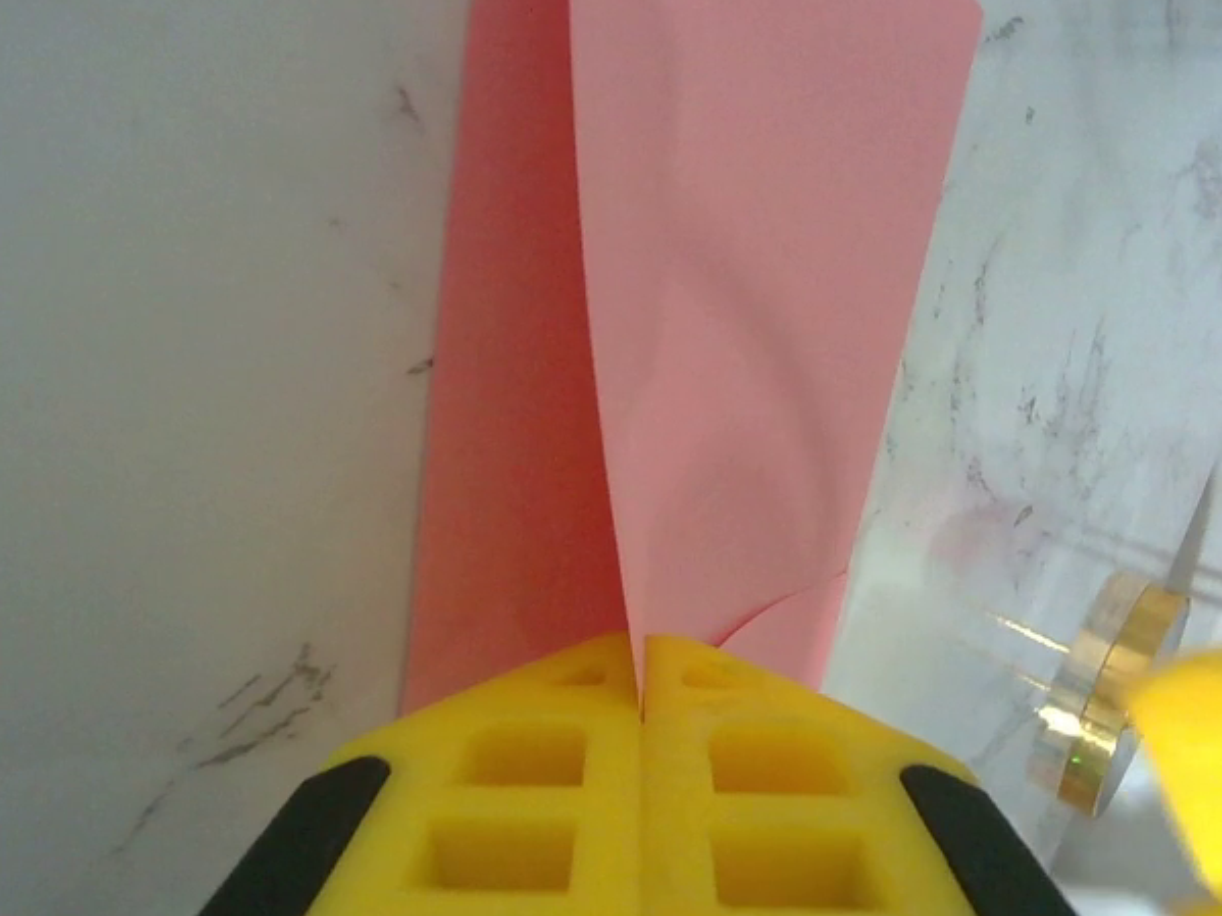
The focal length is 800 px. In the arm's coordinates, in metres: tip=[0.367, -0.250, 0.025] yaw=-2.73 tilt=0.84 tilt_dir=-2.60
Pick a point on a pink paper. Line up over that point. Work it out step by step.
Pink paper: at (772, 90)
Going straight down, the gripper lands at: (571, 631)
Offset right in the picture ≈ 0.037 m
Offset up in the picture ≈ 0.063 m
Picture right, in the arm's axes = (cos(yaw), sin(yaw)) = (cos(-2.73), sin(-2.73)) = (-0.916, -0.400)
Picture up, in the arm's axes = (-sin(yaw), cos(yaw)) = (0.400, -0.916)
Move = offset right · picture right + offset up · picture up = 0.037 · (-0.916, -0.400) + 0.063 · (0.400, -0.916) = (-0.009, -0.073) m
Goal = tip + move = (0.367, -0.250) + (-0.009, -0.073) = (0.358, -0.323) m
Length of the move = √((-0.009)² + (-0.073)²) = 0.074 m
Lined up before moving (within 0.02 m)? 0.074 ≥ 0.02, so no
